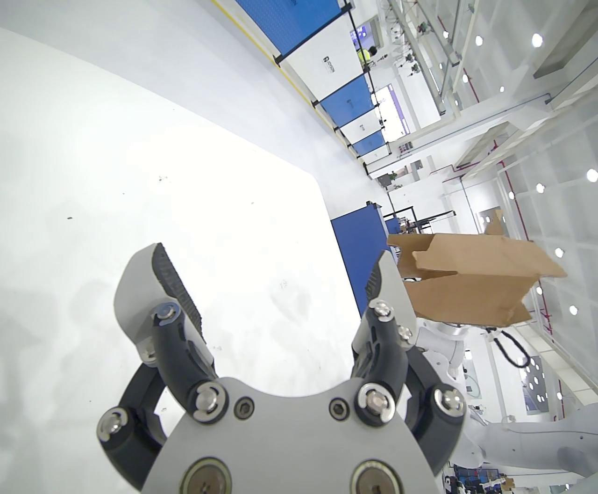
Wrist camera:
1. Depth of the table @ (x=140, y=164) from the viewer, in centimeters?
Approximately 24.6 centimeters.
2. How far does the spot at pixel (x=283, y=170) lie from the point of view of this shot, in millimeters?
588 millimeters, roughly.
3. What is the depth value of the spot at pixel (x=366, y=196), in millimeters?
5910 millimeters, roughly.
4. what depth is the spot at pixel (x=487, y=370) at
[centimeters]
Close to 583.7 centimeters.
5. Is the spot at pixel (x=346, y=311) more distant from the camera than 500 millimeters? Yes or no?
Yes
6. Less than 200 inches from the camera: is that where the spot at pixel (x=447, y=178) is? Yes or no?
No
